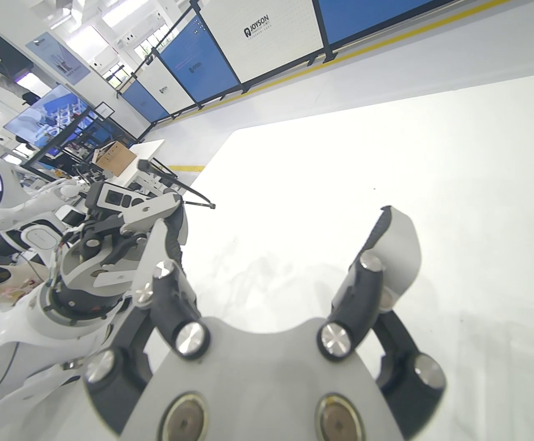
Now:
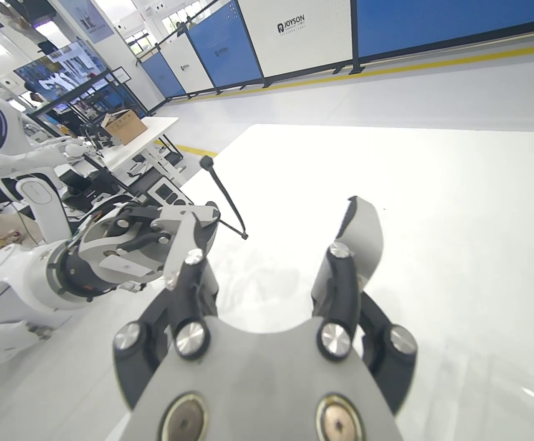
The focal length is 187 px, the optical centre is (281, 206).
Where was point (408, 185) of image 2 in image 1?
[395, 159]
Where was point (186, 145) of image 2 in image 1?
[178, 165]
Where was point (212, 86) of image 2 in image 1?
[192, 102]
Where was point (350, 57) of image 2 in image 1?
[321, 45]
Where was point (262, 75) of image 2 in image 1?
[239, 82]
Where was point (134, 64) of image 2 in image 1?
[115, 97]
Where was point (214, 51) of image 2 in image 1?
[188, 68]
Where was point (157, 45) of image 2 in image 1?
[133, 74]
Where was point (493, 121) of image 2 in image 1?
[477, 79]
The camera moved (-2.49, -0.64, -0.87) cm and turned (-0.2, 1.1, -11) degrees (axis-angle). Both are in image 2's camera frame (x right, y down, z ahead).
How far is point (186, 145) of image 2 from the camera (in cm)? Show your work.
Match in image 1: (178, 165)
Lens distortion: small
Corrected for the turn = (178, 165) rotated by (0.2, -1.1, 11) degrees = (183, 144)
Parallax in x = 183 - 186 = -3 px, too small to triangulate
Estimated depth: about 259.8 cm
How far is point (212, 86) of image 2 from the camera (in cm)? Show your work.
Match in image 1: (192, 102)
Lens distortion: small
Corrected for the turn = (192, 102) rotated by (0.2, -1.1, 11) degrees = (209, 85)
Parallax in x = 209 - 212 = -3 px, too small to triangulate
Estimated depth: about 348.2 cm
